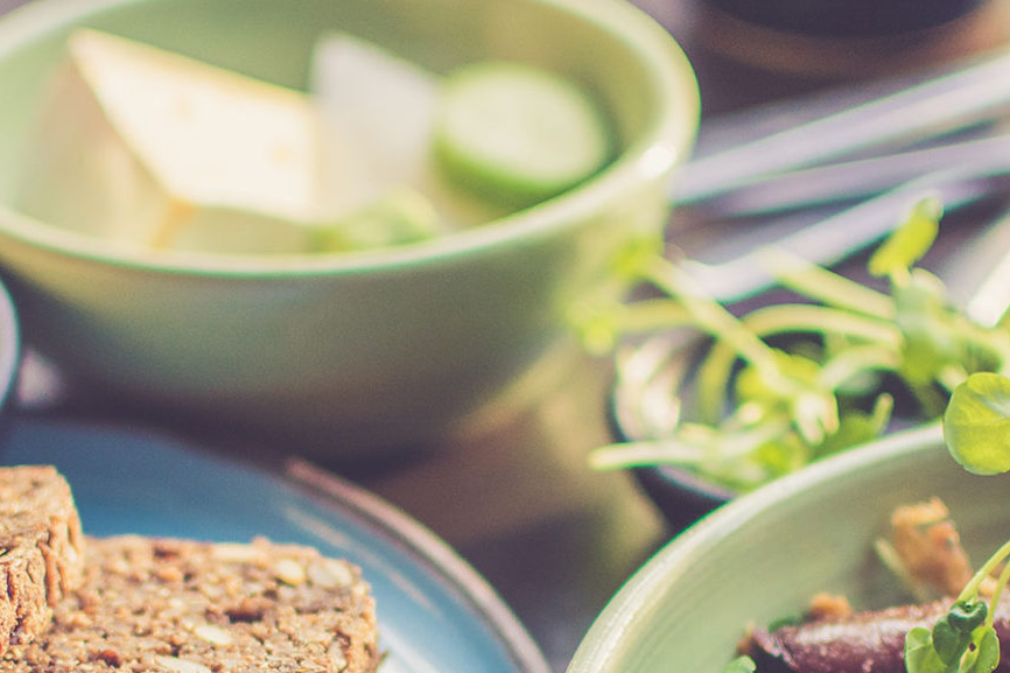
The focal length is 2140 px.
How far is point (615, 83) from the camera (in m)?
0.388
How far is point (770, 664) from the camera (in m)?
0.276
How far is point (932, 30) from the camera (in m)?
0.476
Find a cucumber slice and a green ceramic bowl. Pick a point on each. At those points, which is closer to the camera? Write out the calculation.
Cucumber slice: at (517, 133), depth ≈ 38.3 cm
Green ceramic bowl: at (311, 306), depth ≈ 32.7 cm
Comparison: 32.7 < 38.3
Answer: green ceramic bowl
